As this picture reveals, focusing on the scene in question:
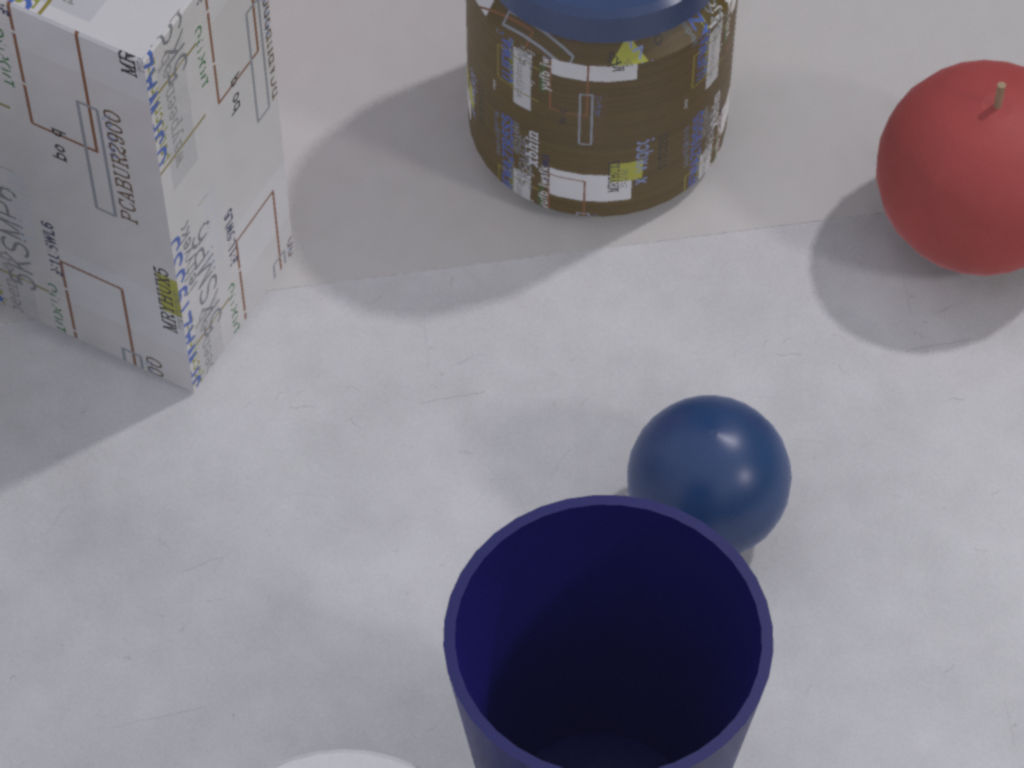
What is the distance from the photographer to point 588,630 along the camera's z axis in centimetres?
88.1

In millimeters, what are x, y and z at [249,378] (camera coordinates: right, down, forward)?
(-82, -2, 992)

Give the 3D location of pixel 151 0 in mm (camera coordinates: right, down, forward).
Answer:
(-98, -104, 865)

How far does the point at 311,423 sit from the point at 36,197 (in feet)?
0.367

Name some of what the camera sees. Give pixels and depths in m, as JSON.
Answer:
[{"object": "ball", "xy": [714, 467], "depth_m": 0.920}]

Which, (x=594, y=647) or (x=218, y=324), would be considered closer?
(x=594, y=647)

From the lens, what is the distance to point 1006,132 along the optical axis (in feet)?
3.174

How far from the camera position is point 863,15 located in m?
1.073

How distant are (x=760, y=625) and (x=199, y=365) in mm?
240

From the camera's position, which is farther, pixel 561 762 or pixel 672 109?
pixel 672 109

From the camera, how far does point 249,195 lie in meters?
0.963

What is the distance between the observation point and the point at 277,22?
3.514ft

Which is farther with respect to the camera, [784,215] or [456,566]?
[784,215]

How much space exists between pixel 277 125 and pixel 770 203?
6.70 inches

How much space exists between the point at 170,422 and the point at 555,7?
176 millimetres

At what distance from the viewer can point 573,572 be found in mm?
859

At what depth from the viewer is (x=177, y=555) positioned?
37.69 inches

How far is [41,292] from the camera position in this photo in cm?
98.7
